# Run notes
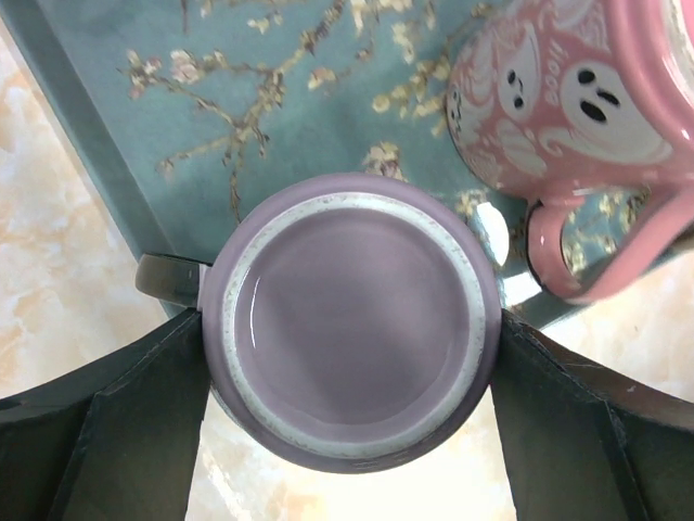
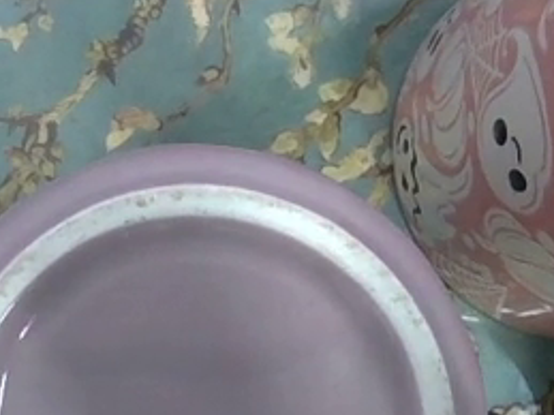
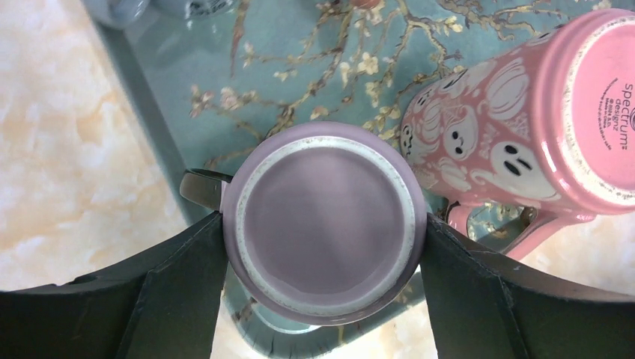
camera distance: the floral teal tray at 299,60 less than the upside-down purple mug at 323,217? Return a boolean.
False

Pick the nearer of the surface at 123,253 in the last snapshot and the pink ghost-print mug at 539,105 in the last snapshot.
pink ghost-print mug at 539,105 in the last snapshot

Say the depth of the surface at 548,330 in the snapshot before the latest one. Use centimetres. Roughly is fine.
20

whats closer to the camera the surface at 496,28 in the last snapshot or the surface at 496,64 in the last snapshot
surface at 496,64 in the last snapshot

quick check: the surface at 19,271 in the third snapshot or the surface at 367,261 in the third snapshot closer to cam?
surface at 367,261 in the third snapshot

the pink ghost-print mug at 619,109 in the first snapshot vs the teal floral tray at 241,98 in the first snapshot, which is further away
teal floral tray

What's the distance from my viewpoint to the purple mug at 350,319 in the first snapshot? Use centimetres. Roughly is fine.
13

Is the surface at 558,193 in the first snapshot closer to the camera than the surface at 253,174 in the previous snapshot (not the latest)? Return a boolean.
False

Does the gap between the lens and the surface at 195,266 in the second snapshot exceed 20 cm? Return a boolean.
False

